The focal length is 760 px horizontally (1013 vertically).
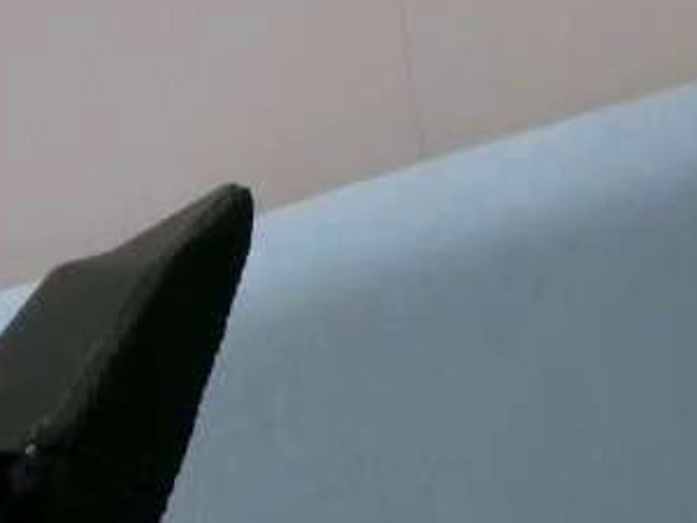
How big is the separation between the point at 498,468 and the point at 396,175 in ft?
0.559

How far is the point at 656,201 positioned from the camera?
498 millimetres

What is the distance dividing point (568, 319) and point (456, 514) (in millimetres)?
129

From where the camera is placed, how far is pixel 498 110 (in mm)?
619

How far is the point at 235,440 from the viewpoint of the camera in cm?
51.4

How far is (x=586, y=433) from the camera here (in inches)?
20.28

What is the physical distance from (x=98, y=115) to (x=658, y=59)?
0.456 m

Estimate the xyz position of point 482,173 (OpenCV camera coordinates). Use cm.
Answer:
(9.5, -4.6, 52.0)

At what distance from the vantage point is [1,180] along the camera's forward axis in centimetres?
61.7

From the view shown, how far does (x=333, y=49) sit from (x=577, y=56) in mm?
203

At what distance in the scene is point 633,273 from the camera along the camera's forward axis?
0.499m

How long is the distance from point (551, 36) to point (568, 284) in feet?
0.611

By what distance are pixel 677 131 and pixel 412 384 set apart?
0.233 m

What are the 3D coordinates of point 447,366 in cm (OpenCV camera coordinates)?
(6.8, 5.3, 50.6)

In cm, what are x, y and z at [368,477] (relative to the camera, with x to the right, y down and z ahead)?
(1.5, 11.0, 51.9)

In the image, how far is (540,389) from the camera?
1.671 feet

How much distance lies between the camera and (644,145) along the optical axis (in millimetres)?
507

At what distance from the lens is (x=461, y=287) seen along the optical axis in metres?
0.502
